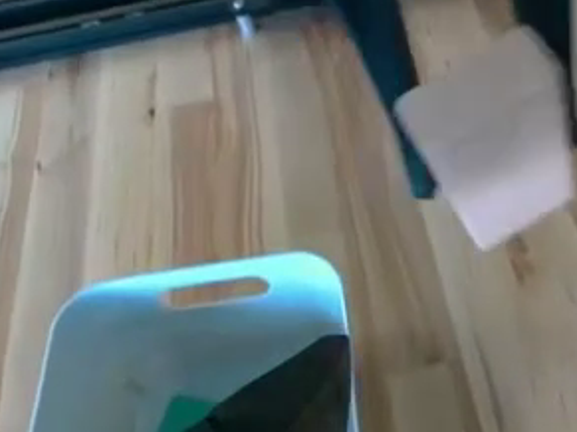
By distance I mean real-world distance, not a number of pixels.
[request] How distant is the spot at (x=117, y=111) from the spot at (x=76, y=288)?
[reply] Straight line: 160 millimetres.
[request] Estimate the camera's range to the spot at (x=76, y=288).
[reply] The spot at (x=76, y=288) sits about 449 millimetres away.
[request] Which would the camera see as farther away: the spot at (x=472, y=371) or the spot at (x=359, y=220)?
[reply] Farther: the spot at (x=359, y=220)
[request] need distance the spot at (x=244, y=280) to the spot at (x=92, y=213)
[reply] Roughly 176 millimetres in a straight line.
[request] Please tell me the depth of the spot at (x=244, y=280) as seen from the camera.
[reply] Somewhere near 354 millimetres.
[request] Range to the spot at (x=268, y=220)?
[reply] About 442 millimetres from the camera.
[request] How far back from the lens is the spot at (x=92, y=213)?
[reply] Looks like 486 millimetres.
